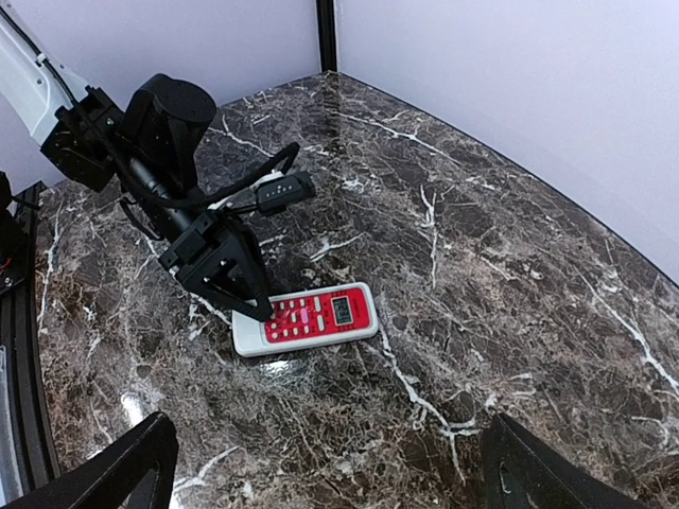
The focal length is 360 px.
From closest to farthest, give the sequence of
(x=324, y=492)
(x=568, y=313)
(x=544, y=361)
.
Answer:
(x=324, y=492)
(x=544, y=361)
(x=568, y=313)

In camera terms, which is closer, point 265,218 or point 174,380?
point 174,380

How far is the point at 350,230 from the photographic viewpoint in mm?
429

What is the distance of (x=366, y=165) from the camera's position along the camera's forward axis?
0.52 metres

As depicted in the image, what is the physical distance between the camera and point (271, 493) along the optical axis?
0.792 ft

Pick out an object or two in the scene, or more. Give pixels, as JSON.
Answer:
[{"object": "black cable", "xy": [227, 191]}]

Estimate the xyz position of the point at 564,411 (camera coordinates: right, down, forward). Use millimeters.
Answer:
(215, 143, 263)

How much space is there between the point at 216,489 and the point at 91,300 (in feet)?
0.90

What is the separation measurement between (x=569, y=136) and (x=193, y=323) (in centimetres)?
55.2

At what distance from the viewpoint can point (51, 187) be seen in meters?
0.56

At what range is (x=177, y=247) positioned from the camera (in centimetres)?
28.1

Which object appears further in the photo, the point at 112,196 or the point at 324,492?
the point at 112,196

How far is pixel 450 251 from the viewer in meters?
0.40

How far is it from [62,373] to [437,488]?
389mm

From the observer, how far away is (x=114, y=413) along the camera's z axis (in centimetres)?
28.5

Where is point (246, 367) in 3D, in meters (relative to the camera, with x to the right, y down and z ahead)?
(-0.076, 0.103, 0.318)

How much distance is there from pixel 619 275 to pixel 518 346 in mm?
196

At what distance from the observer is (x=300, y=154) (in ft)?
1.79
